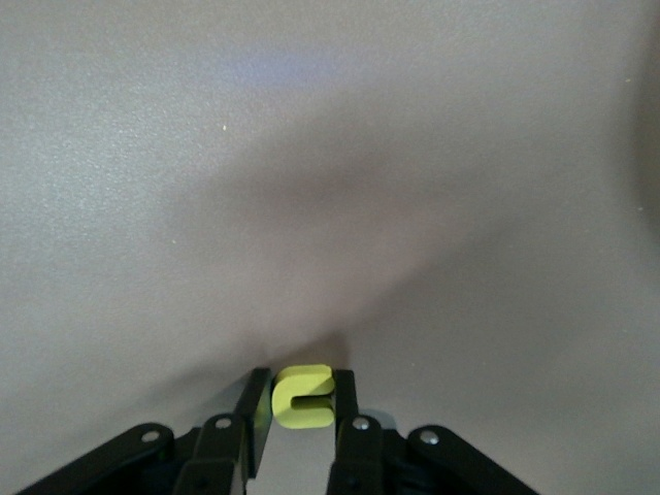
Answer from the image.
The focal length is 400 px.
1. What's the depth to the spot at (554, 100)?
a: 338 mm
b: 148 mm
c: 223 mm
b
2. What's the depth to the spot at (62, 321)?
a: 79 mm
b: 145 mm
b
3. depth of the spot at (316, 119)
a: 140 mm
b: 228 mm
a
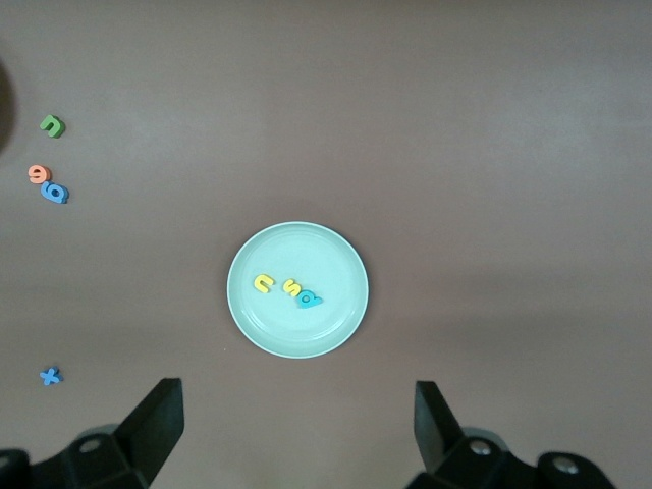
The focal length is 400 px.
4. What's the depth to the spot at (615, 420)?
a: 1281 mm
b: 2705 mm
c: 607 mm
c
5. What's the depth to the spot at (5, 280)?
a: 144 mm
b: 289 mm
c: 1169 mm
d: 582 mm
d
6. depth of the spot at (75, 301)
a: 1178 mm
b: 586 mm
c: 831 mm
b
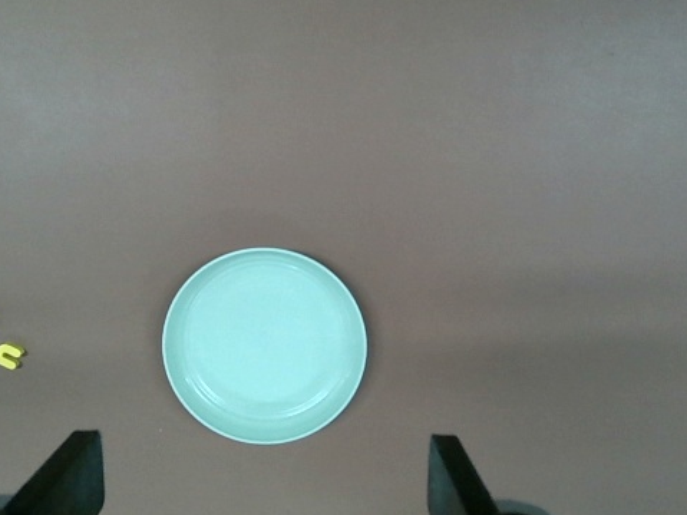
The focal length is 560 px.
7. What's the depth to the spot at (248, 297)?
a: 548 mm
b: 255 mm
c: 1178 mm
a
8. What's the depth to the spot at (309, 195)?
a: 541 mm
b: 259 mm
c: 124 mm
a
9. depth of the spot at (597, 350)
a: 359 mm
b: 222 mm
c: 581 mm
c
